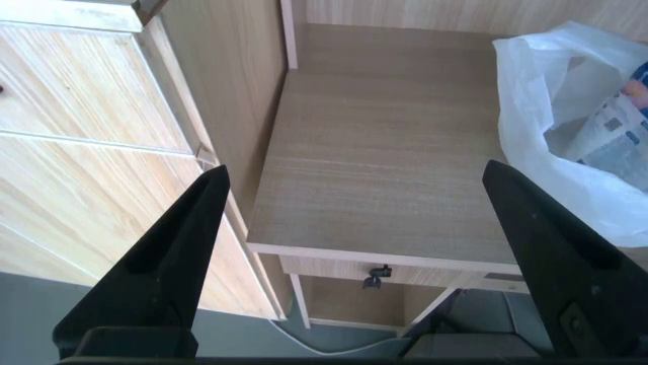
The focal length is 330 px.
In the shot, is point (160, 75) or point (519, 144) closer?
point (160, 75)

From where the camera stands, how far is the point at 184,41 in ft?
0.867

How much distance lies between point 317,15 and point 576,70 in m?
0.432

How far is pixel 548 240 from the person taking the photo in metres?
0.093

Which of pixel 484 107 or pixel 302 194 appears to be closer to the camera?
pixel 302 194

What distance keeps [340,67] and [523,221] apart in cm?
52.1

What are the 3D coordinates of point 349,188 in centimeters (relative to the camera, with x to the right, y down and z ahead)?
(3.6, -0.2, 43.8)

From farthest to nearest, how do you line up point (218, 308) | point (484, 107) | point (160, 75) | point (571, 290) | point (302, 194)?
1. point (218, 308)
2. point (484, 107)
3. point (302, 194)
4. point (160, 75)
5. point (571, 290)

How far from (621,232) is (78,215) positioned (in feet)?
2.340

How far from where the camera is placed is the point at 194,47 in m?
0.282

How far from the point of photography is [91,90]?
10.75 inches

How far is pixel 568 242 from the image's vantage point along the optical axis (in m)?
0.086

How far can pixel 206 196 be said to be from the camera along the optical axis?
0.108 m

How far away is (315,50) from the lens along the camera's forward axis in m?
0.602

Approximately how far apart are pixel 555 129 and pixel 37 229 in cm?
89.8

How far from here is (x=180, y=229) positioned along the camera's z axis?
3.73 inches

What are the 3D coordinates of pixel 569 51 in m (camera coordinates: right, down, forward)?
(0.314, -0.177, 0.421)
